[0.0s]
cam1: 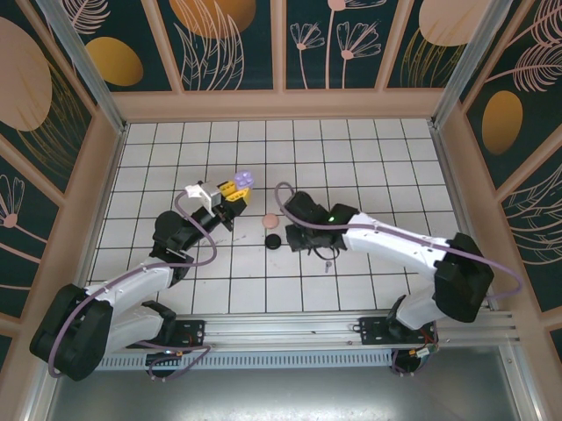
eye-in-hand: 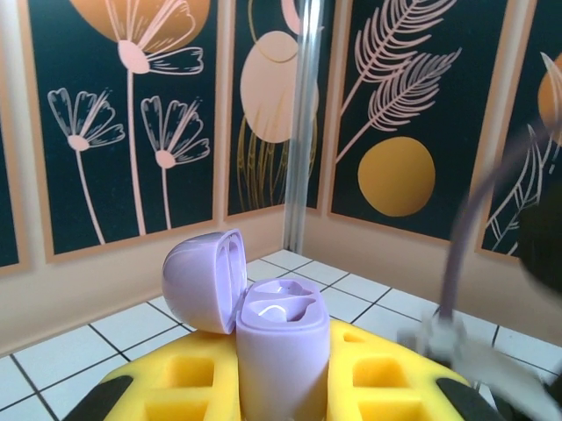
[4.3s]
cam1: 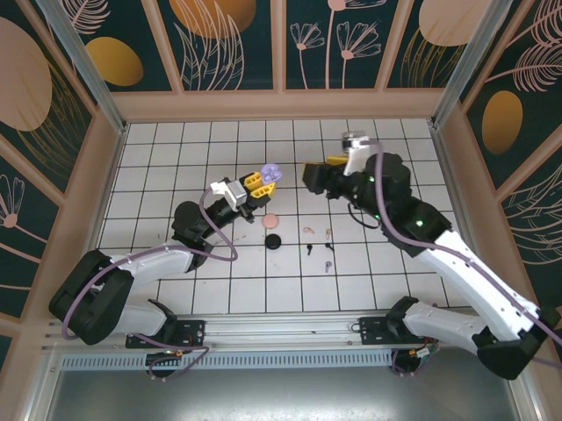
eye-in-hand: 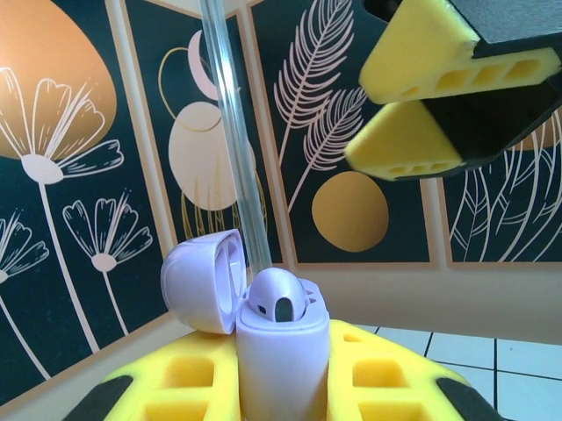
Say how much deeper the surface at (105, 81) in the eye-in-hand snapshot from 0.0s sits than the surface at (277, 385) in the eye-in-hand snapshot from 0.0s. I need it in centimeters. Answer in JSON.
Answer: {"answer_cm": 45.2}
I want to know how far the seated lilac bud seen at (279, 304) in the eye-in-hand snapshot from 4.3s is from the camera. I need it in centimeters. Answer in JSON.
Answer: {"answer_cm": 7.4}
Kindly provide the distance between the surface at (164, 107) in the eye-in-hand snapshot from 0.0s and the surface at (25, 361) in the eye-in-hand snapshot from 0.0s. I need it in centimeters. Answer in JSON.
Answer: {"answer_cm": 43.1}
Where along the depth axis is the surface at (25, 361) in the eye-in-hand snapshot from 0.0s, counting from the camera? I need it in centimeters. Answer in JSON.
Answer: {"answer_cm": 45.3}
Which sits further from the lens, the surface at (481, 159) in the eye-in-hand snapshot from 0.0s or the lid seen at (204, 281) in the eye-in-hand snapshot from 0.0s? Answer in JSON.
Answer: {"answer": "surface at (481, 159) in the eye-in-hand snapshot from 0.0s"}
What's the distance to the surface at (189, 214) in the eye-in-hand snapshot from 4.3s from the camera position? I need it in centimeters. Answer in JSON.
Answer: {"answer_cm": 74.0}
